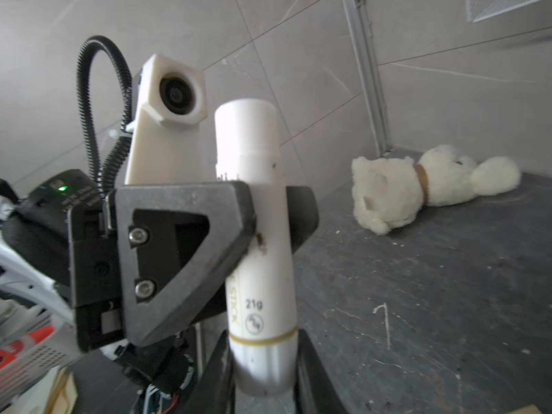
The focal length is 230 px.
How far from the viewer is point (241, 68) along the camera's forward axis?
59.2 cm

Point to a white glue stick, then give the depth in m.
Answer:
[271,215], 0.074 m

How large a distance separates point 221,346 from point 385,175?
47.2 cm

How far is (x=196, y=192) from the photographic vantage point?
0.073 m

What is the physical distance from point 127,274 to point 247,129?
0.251ft

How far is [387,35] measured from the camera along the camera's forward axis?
23.99 inches

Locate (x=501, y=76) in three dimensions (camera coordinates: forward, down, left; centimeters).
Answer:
(44.7, -22.6, -41.6)

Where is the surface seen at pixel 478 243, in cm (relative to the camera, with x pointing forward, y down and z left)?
(39.8, 5.6, -33.4)

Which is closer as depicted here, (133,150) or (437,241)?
(133,150)

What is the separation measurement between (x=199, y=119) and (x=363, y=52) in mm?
705

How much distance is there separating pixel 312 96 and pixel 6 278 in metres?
0.705

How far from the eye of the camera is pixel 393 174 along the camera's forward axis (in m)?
0.471

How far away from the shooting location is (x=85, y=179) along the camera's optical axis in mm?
182

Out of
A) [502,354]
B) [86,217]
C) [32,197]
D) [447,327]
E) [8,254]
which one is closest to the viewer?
[86,217]

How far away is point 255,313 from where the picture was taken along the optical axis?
0.073 metres

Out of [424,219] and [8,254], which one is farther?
[424,219]

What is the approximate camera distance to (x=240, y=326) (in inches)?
2.92

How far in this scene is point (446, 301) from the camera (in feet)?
1.155
